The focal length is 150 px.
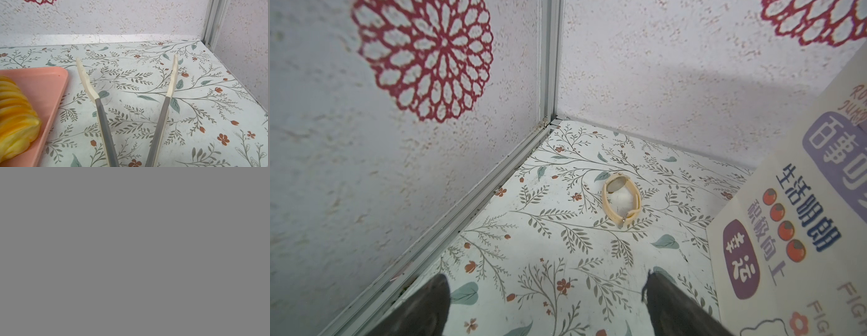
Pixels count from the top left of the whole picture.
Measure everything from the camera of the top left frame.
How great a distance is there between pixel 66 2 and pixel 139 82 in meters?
0.29

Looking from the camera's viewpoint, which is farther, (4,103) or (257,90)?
(257,90)

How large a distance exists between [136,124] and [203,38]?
38.6 cm

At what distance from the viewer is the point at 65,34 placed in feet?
1.55

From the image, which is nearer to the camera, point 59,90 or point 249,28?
point 59,90

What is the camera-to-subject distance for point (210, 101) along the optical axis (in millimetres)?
252

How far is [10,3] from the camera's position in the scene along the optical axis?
0.43m

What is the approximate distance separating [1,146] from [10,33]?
38.0 centimetres

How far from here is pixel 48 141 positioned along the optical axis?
22.0 cm

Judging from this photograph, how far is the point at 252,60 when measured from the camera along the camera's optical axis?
0.31 m

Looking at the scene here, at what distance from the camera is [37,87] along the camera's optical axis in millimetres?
301

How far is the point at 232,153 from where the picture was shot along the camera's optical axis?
0.18m

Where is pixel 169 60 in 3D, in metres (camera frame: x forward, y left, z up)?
(0.365, -0.090, 0.054)

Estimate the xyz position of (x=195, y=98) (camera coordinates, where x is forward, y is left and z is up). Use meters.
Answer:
(0.263, -0.114, -0.025)

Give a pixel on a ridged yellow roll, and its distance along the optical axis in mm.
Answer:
[9,118], 199 mm

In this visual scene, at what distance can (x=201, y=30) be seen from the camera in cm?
47.6

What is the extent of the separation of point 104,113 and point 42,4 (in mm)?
364

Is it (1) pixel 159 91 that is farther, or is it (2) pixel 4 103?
(1) pixel 159 91
